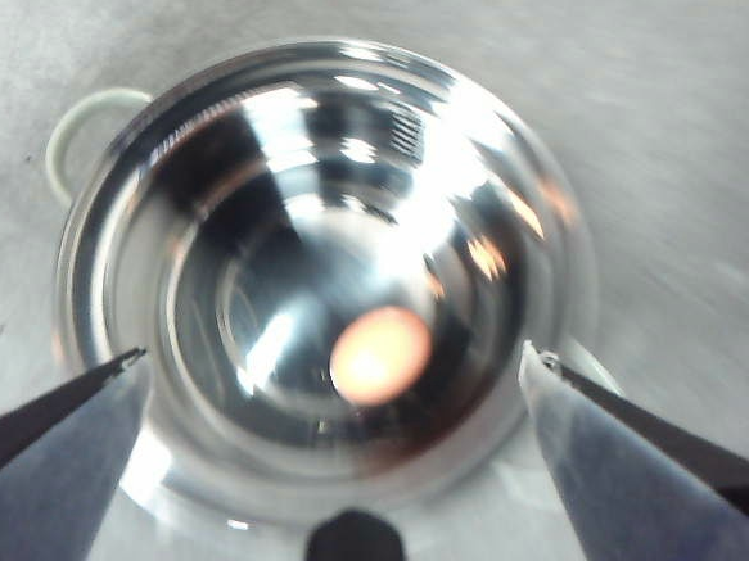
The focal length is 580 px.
Estimate how far the egg at pixel [377, 353] sits to the left or right of the gripper tips. Use a full sentence.

The side offset from the fingertips to the egg at pixel [377, 353] works out to 0.017 m to the right.

is the pot at pixel [93, 240] left of the jaws

yes

Give the along-axis distance from the fingertip plane to the pot at pixel [93, 240]. Use a full sentence.

Along the tool axis, the pot at pixel [93, 240] sits beyond the tool tip by 0.138 m.

Does the TCP fall short of the egg at pixel [377, 353] after 0.3 m along its heading?

no

